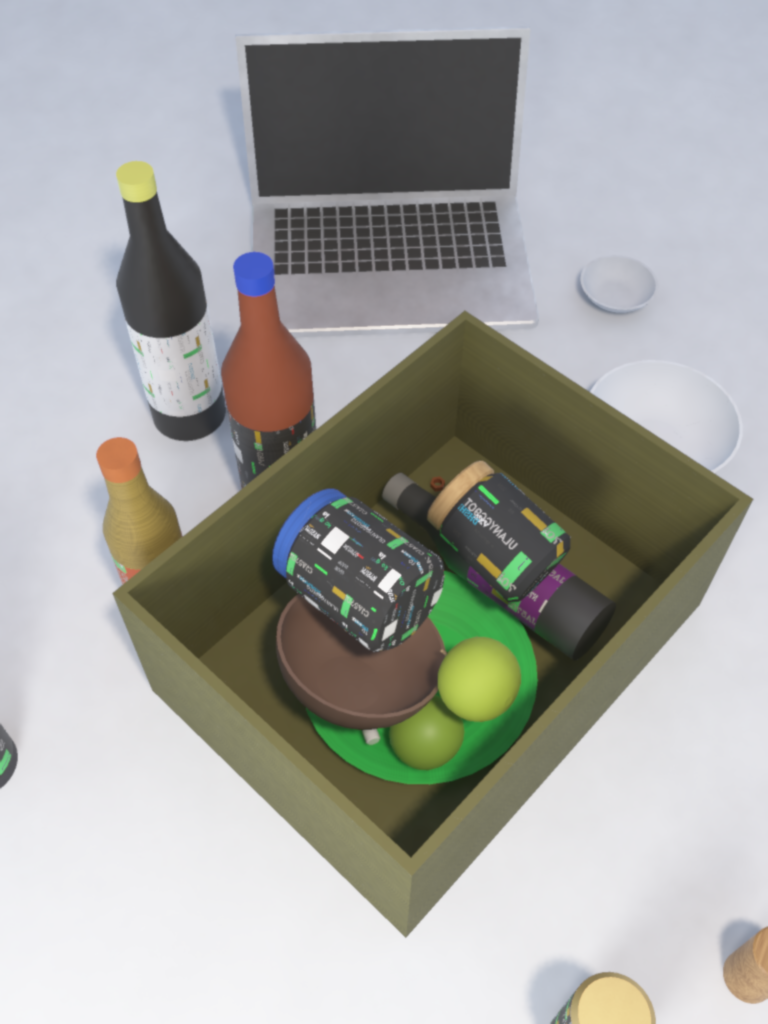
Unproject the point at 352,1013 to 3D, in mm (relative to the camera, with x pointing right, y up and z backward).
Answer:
(-23, -369, -787)

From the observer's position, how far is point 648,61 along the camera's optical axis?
1.46m

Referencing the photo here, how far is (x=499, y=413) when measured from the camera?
1.00 metres

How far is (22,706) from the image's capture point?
92.3cm

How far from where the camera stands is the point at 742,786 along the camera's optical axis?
0.89 metres

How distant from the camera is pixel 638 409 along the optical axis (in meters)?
1.10

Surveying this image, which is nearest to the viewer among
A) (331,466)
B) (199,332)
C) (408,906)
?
(408,906)

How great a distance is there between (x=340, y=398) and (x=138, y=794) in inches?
17.84

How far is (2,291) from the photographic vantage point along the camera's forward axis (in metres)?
1.21

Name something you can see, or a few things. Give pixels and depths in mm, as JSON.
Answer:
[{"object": "bottle", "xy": [264, 375], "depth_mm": 860}]

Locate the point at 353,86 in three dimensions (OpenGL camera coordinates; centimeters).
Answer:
(-3.4, 47.1, -118.3)

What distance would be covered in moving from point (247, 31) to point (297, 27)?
0.230 ft

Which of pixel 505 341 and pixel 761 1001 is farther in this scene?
pixel 505 341

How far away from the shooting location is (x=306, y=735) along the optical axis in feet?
2.97

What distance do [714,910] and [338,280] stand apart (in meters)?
0.75

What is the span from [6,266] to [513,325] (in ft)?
1.91

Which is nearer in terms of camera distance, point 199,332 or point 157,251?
point 157,251

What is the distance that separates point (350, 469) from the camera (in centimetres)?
95.2
